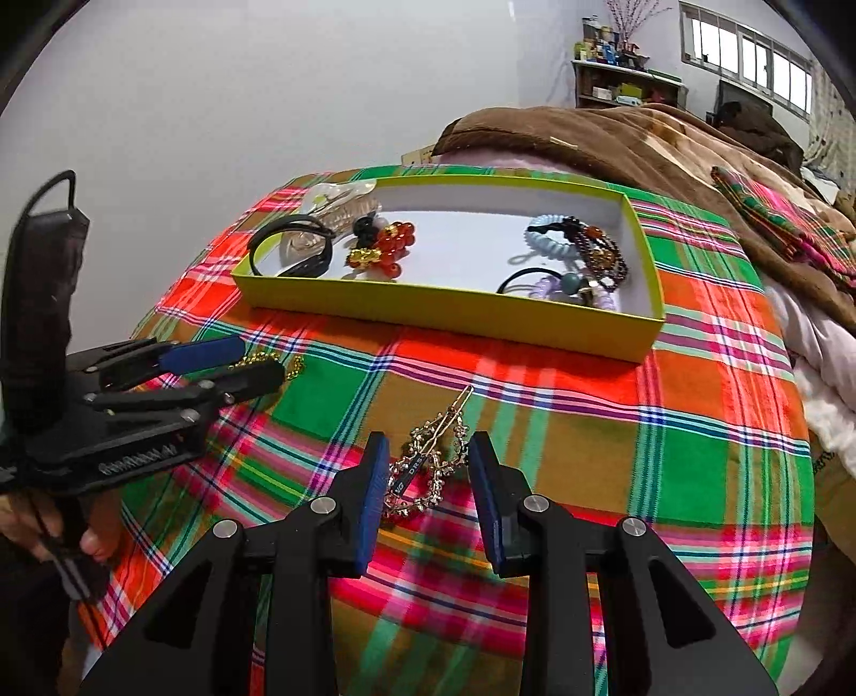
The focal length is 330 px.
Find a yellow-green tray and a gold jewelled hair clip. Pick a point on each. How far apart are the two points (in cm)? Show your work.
Yellow-green tray: at (444, 311), depth ≈ 16.6 cm
Gold jewelled hair clip: at (434, 455), depth ≈ 13.3 cm
Gap in the image plane ≈ 6.5 cm
Depth gap = 16.6 - 13.3 = 3.3 cm
Straight-line distance = √(gap in the image plane² + depth gap²) = √(6.5² + 3.3²) = 7.3 cm
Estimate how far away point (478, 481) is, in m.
0.10
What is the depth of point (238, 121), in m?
0.60
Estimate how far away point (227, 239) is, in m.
0.33
